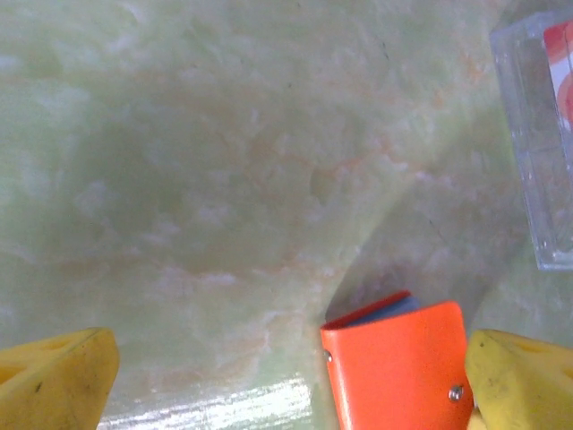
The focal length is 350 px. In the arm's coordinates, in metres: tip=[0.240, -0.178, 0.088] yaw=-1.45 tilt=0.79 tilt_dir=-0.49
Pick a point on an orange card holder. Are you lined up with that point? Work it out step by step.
Orange card holder: pixel (397, 372)
Spot straight below the gripper: (208, 295)
Error right in the image ~ 0.090 m
Error up in the image ~ -0.040 m
Image right, in the arm's axes = (cos(yaw), sin(yaw)) = (cos(-1.45), sin(-1.45)) = (0.121, -0.993)
Image up, in the arm's axes = (-sin(yaw), cos(yaw)) = (0.993, 0.121)
Move = error right * image right + error up * image up = 0.090 * (0.121, -0.993) + (-0.040) * (0.993, 0.121) = (-0.029, -0.094) m
Target = tip + move = (0.240, -0.178) + (-0.029, -0.094) = (0.211, -0.272) m
Length of the move = sqrt((-0.029)**2 + (-0.094)**2) = 0.098 m
Lined up (within 0.02 m)? 0.098 >= 0.02, so no
